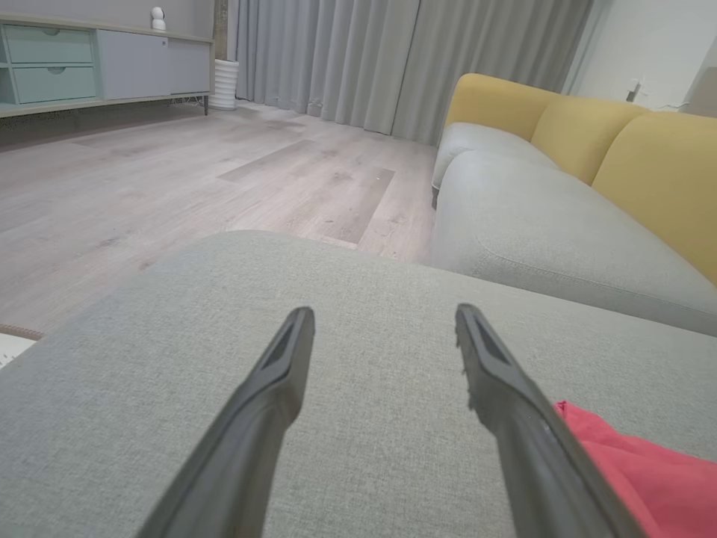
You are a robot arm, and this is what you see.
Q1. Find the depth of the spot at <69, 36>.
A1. Approximately 166.4 centimetres.

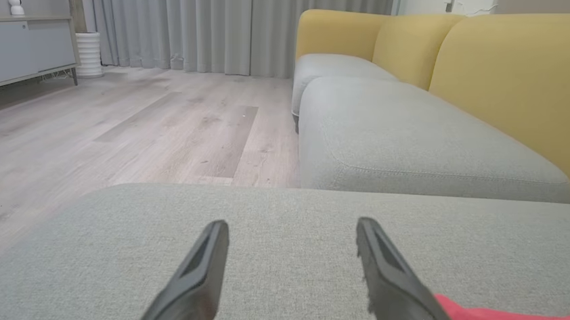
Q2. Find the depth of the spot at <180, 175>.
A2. Approximately 133.3 centimetres.

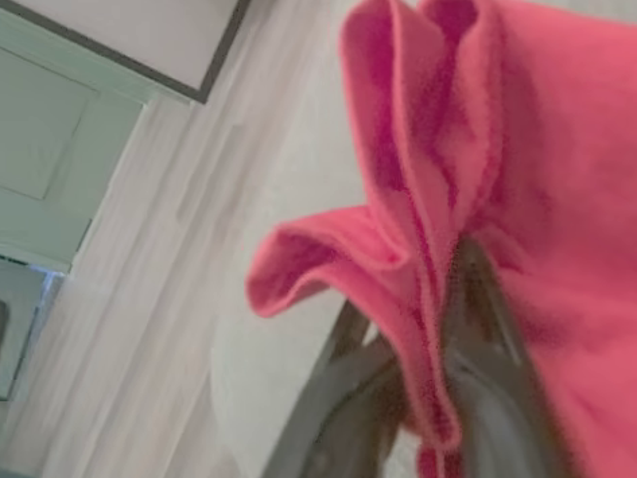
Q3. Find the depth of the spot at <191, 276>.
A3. Approximately 175.2 centimetres.

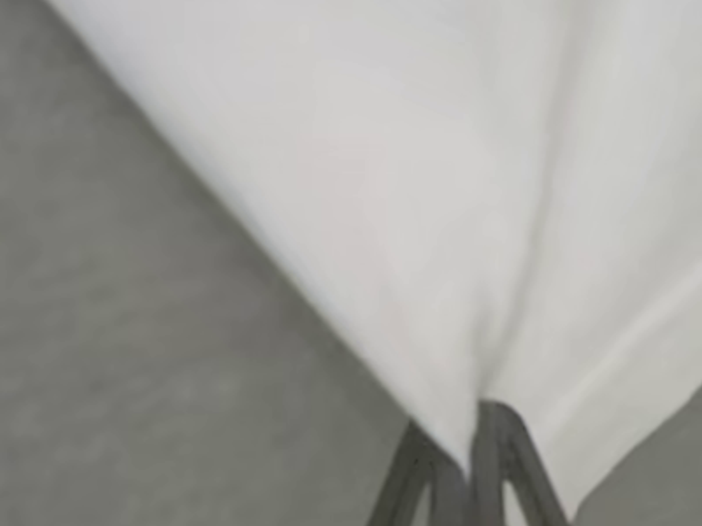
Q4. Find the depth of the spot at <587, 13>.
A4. Approximately 12.9 centimetres.

